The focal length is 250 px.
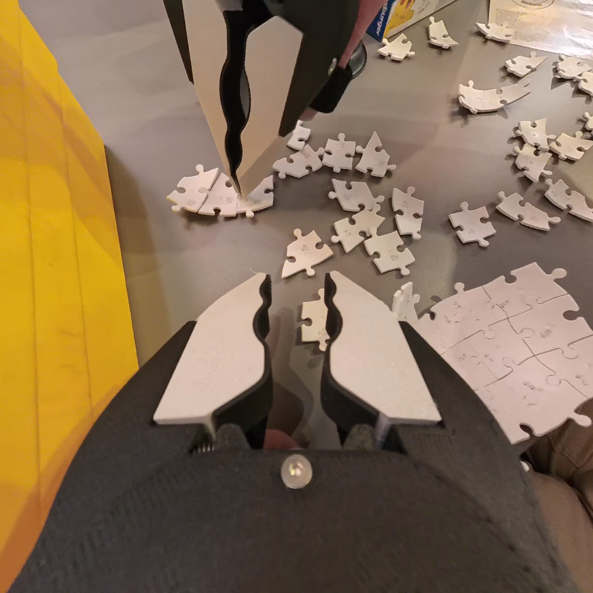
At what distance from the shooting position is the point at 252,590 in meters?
0.04

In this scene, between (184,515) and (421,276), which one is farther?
(421,276)

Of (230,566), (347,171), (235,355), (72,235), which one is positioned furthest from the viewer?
(347,171)

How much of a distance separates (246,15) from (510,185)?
0.22 metres

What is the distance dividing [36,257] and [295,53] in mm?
128

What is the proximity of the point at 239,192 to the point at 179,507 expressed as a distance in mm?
181

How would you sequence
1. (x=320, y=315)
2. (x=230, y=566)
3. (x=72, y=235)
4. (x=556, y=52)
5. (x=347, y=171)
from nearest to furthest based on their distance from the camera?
(x=230, y=566), (x=72, y=235), (x=320, y=315), (x=347, y=171), (x=556, y=52)

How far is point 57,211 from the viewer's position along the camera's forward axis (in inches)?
4.46

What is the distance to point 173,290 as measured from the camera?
0.552 feet

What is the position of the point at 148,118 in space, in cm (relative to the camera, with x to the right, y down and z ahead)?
(-12.5, -15.1, 21.4)

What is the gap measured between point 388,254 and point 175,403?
0.526 ft

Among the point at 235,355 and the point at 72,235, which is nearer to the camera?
the point at 235,355

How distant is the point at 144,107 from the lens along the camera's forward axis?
21.7cm

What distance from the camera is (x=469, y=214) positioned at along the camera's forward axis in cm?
19.2

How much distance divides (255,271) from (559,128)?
11.89 inches

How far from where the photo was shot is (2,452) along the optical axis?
0.06 metres

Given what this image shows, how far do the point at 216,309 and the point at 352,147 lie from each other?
0.610 ft

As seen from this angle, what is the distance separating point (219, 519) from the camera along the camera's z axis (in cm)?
4.3

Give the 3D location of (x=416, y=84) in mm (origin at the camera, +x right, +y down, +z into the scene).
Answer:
(114, -202, 237)

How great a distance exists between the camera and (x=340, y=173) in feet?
0.67

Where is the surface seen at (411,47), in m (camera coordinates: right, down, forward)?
(0.118, -0.255, 0.255)

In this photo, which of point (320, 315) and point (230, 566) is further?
point (320, 315)

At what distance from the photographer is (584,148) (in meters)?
0.21
